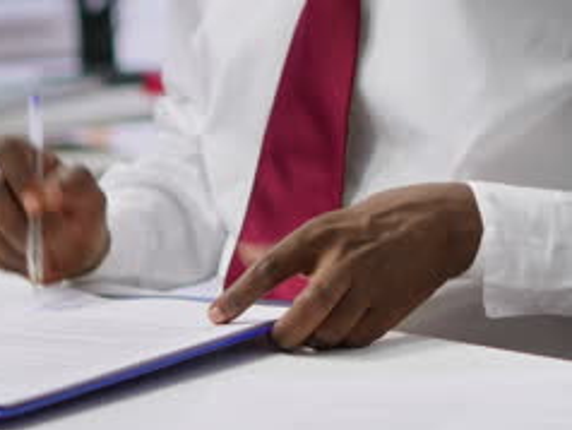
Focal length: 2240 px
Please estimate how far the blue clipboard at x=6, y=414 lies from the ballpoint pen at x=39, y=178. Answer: Approximately 0.40 m.
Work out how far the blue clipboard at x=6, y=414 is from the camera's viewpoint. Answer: Looks like 1.21 m.
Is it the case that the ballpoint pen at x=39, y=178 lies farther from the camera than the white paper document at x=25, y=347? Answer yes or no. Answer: yes
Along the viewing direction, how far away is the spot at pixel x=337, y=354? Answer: It's roughly 1.36 m from the lens.
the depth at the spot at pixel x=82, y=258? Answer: Roughly 1.57 m.
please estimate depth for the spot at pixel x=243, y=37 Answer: Approximately 1.72 m.
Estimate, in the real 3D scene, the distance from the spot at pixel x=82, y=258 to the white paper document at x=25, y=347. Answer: It's about 0.24 m.
